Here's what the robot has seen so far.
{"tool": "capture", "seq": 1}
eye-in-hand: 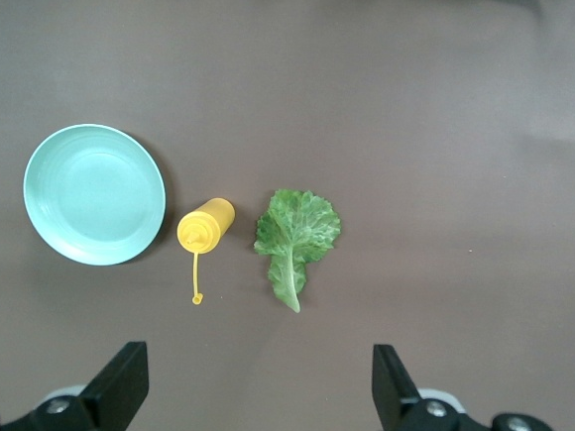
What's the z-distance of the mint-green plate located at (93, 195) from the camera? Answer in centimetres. 55.5 centimeters
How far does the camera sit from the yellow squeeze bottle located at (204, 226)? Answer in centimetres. 41.1 centimeters
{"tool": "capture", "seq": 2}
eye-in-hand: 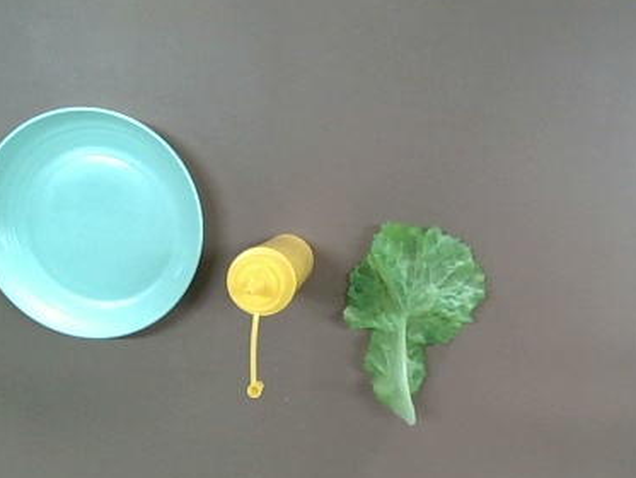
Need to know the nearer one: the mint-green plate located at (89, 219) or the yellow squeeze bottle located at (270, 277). The yellow squeeze bottle
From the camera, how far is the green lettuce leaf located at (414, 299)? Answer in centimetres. 56.9 centimeters
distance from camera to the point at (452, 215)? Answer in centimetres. 58.0 centimeters
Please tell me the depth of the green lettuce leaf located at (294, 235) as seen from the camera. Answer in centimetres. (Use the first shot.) 54.4 centimeters
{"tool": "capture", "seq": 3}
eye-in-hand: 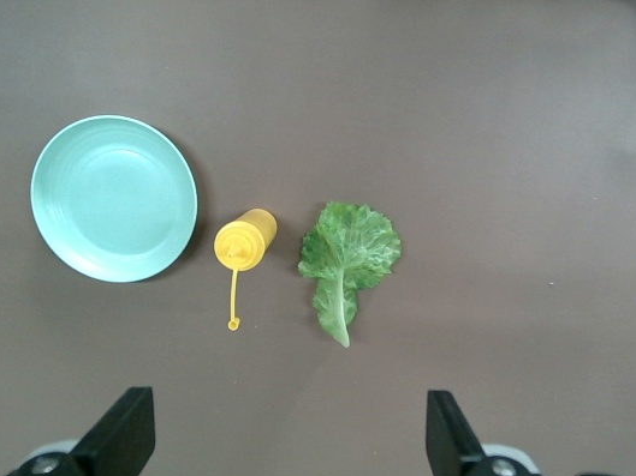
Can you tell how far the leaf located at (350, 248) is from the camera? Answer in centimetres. 56.3 centimeters
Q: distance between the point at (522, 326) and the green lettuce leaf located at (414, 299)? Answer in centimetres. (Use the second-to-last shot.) 10.5 centimeters
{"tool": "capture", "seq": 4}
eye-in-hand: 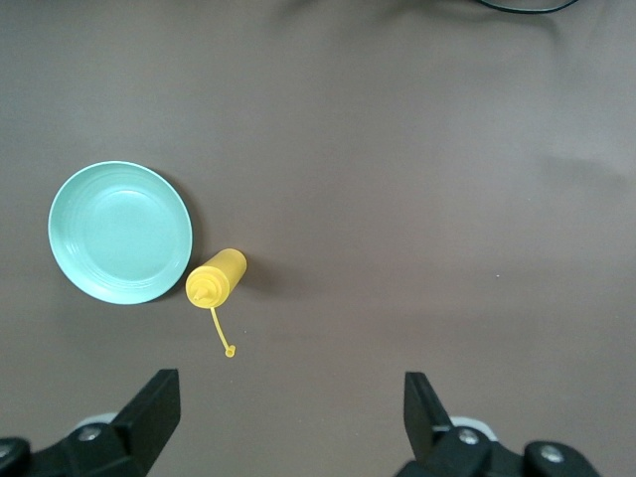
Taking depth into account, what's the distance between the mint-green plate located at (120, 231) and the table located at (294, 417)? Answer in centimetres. 38.2 centimeters
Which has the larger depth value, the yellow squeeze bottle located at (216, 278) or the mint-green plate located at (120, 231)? The mint-green plate
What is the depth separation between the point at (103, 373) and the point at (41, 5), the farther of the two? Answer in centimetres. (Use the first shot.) 38.8 centimeters
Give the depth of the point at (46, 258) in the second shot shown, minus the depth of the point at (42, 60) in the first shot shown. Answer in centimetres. 9.4 centimeters
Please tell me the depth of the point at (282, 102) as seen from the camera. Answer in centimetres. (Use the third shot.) 55.4 centimeters
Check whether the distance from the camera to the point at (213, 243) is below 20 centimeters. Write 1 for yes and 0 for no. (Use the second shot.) 0
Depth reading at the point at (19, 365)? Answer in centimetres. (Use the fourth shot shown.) 58.8 centimeters
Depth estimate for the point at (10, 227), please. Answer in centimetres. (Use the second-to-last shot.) 58.9 centimeters
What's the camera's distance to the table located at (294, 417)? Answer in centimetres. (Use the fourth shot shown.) 59.6 centimeters
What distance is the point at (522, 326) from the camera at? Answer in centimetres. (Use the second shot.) 58.3 centimeters
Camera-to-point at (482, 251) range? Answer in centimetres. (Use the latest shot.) 55.6 centimeters
